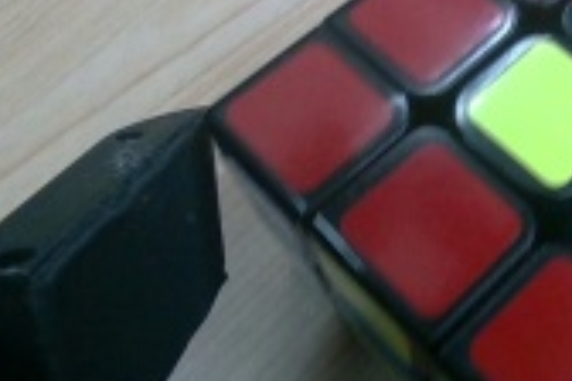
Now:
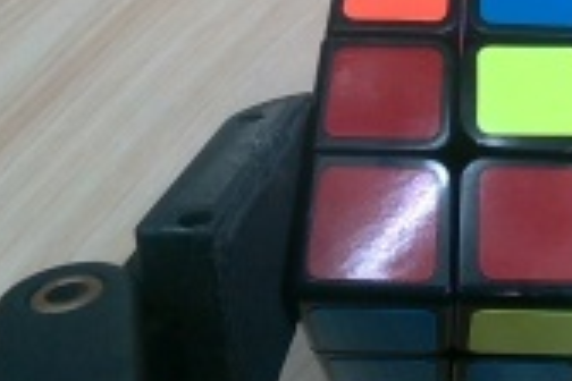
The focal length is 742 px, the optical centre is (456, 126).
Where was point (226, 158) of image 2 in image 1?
on the gripper
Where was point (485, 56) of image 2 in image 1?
moved
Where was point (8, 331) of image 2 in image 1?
on the gripper
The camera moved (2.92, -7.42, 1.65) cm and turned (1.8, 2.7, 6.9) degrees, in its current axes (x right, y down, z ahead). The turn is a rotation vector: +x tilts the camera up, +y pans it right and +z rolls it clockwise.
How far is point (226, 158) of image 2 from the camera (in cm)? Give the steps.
Same point in image 1: it moves with the camera, so can't triangulate
Depth ≈ 8.1 cm
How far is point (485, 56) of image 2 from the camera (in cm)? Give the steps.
Same point in image 1: it moved, so can't triangulate
Depth ≈ 9.8 cm
